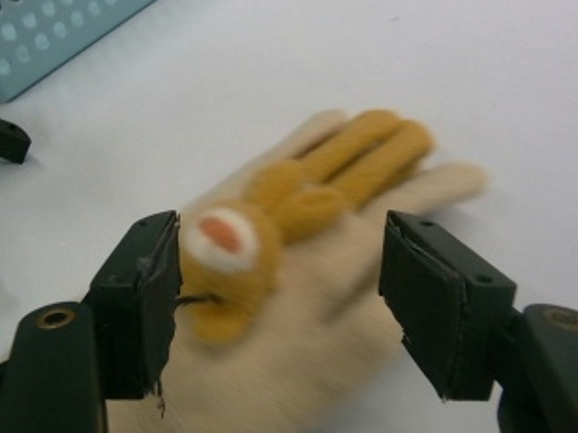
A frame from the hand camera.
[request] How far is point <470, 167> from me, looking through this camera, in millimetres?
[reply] 194 mm.
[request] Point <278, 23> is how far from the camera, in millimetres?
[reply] 284 mm.
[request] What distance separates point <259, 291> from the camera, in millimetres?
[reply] 153 mm.
